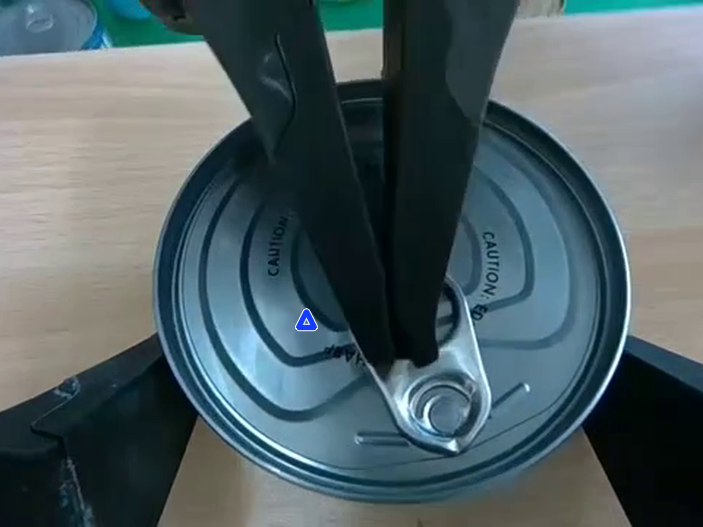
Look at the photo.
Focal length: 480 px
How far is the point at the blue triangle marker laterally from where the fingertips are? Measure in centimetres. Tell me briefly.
Looks like 1.9 cm left.
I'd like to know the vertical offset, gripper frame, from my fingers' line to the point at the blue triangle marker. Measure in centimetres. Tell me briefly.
That's 1.4 cm up, gripper frame.
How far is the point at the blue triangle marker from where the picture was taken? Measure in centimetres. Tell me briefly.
Approximately 9.0 cm.
